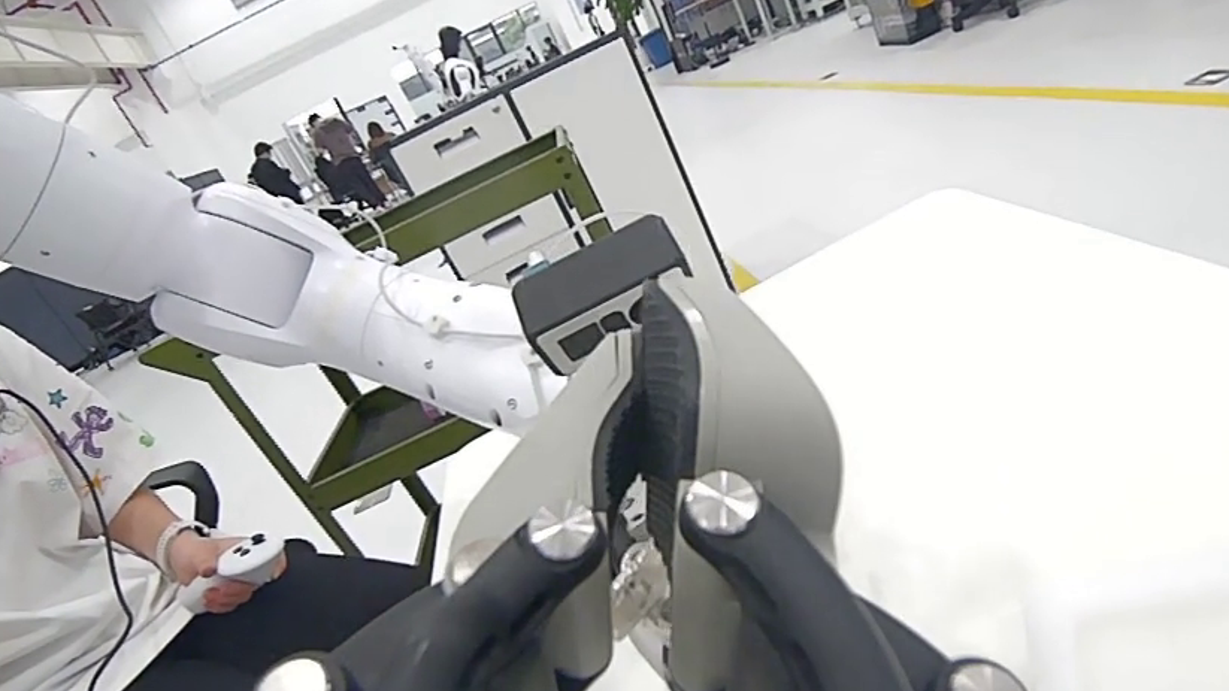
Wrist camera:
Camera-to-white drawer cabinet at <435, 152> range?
around 1297 mm
